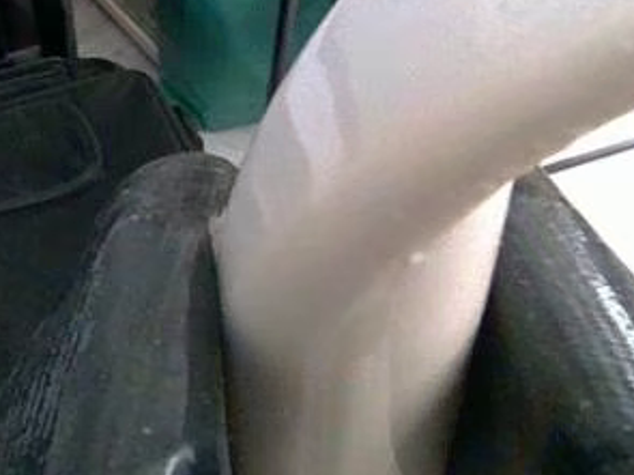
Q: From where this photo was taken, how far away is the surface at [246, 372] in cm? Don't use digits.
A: seven centimetres
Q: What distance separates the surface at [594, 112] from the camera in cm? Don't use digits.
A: six centimetres
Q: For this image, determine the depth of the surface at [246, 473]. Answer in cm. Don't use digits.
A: eight centimetres
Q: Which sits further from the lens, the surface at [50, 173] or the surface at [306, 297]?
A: the surface at [50, 173]
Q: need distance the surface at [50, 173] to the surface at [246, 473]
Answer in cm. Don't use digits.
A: eighty-five centimetres
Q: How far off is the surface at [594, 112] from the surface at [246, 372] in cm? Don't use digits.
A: three centimetres
